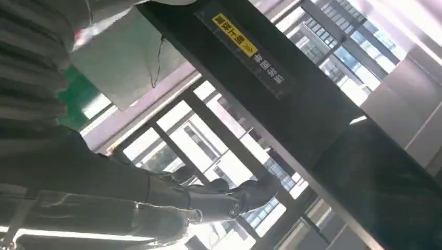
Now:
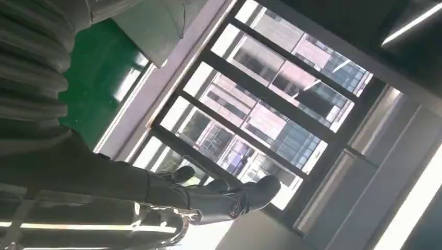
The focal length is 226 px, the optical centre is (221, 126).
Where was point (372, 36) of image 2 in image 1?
[320, 157]
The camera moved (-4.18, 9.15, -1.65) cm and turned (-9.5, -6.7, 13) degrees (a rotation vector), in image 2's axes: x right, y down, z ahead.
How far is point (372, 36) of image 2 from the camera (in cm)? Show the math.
In image 1: (320, 157)
Lens distortion: small
Corrected for the turn = (320, 157) rotated by (9.5, 6.7, -13) degrees = (354, 93)
Disparity in y = 93 - 36 = 57 px
Pixels from centre = 93 - 126 = -33 px
Depth = (focal length · move down - pixels from centre · move ahead) / disparity = (226 · 9.15 - (-33) · (-1.65)) / 57 = (2067.9 - 54.45) / 57 = 2013.45 / 57 = 35.3 cm
